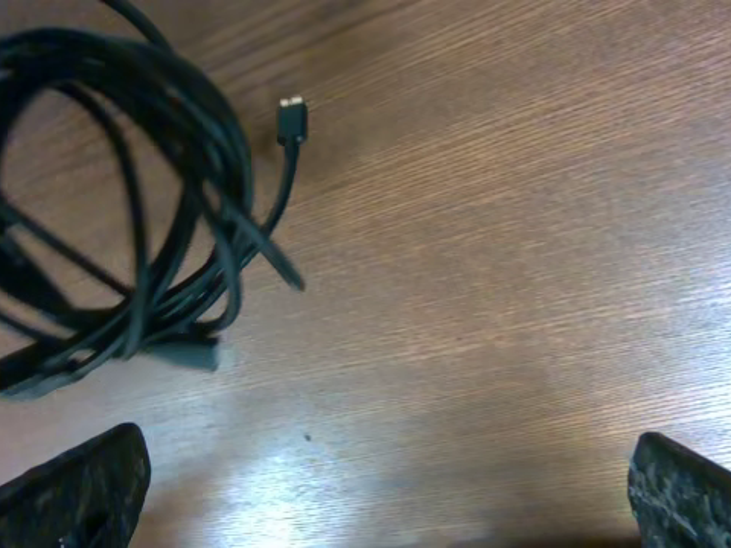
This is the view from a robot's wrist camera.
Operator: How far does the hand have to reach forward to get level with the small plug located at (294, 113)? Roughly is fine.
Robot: 0.21 meters.
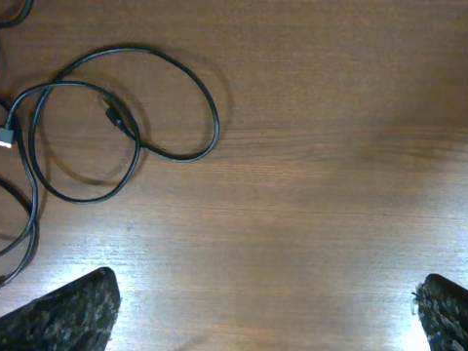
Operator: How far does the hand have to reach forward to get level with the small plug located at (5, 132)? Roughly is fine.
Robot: 0.27 meters.
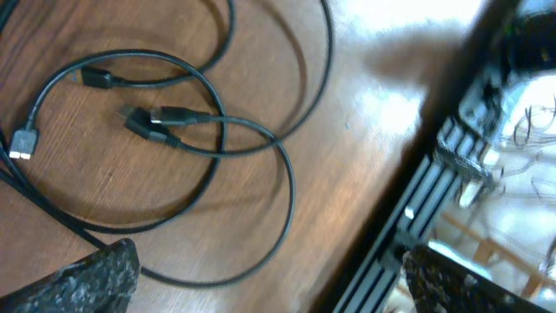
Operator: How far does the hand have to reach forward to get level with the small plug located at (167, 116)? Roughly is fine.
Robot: 0.15 meters.
